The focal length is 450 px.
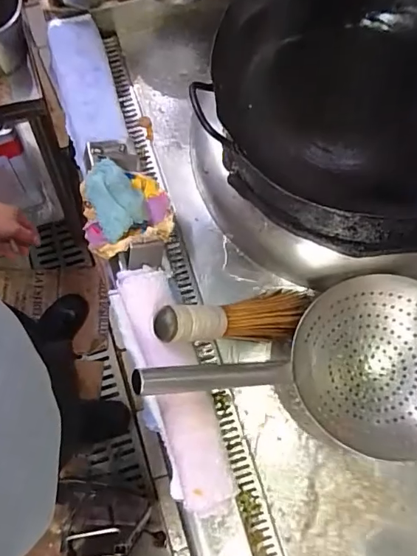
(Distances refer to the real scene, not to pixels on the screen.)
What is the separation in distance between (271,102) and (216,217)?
0.198 metres

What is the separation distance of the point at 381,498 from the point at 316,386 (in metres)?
0.193

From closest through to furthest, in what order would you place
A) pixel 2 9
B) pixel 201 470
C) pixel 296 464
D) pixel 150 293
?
pixel 201 470
pixel 150 293
pixel 296 464
pixel 2 9

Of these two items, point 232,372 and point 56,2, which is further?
point 56,2

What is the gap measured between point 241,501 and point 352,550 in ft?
0.550

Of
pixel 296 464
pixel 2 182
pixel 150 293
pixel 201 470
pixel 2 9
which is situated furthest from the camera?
pixel 2 182

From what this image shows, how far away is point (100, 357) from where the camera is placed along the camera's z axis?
1.425m

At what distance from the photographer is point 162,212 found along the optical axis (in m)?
0.722

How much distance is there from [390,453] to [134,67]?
0.783 m

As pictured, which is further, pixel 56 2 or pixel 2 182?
pixel 2 182

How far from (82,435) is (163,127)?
0.974 m

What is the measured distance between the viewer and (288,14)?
755mm

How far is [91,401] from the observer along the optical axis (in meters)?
1.387

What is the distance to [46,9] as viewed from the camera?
2.738ft

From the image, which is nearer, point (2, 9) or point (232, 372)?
point (232, 372)

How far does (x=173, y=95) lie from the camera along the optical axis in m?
0.869

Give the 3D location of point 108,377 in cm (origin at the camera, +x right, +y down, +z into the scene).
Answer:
(-32.4, 32.0, 140.9)

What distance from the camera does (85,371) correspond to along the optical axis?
1411 millimetres

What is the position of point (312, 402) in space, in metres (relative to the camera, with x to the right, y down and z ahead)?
(0.149, 0.184, 0.678)

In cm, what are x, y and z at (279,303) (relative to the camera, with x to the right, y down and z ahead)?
(10.8, 4.1, 72.8)

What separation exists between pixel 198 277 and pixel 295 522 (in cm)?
40.5

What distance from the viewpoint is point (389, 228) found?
67.6cm

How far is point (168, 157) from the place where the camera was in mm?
831
